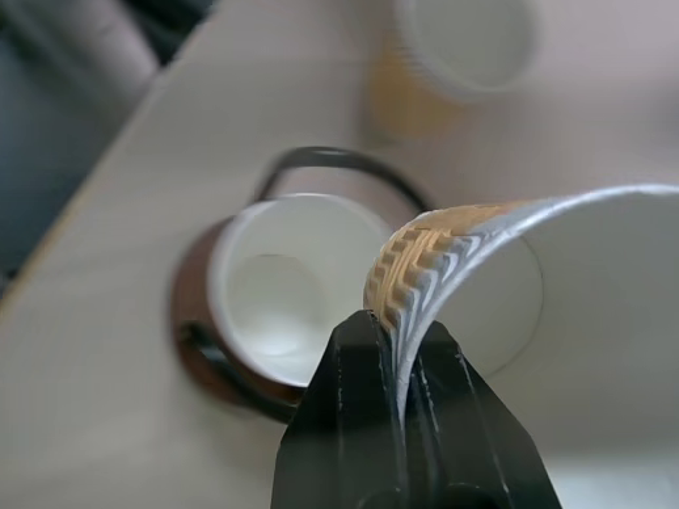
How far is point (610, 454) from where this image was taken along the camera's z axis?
0.109 meters

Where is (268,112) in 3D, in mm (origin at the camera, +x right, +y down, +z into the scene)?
(-42, -84, 309)

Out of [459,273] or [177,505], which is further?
[177,505]

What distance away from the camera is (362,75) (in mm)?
332

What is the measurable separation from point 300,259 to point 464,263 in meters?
0.210

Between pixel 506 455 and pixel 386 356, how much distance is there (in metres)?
0.020

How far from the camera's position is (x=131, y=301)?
263 millimetres

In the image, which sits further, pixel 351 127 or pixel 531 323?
pixel 351 127

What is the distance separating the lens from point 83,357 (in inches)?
9.94

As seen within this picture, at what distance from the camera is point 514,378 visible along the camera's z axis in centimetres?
13.9

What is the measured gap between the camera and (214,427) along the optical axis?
26.2cm

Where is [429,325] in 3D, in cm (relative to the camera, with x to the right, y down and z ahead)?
(1.2, 1.0, 7.1)

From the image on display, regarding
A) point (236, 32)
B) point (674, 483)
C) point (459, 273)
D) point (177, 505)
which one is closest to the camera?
point (459, 273)

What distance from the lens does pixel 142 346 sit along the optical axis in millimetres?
260

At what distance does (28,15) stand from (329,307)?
348 millimetres

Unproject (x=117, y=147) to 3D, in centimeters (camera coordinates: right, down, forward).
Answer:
(-12.1, -5.8, 28.0)

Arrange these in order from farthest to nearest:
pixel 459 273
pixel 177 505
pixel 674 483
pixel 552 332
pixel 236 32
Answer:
pixel 236 32 → pixel 177 505 → pixel 552 332 → pixel 674 483 → pixel 459 273

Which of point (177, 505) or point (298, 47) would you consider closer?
point (177, 505)

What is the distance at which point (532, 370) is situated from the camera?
13.6 centimetres

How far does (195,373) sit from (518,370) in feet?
0.581

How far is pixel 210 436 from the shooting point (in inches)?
10.25

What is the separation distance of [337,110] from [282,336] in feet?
0.471

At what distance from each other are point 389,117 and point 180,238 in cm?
14.0
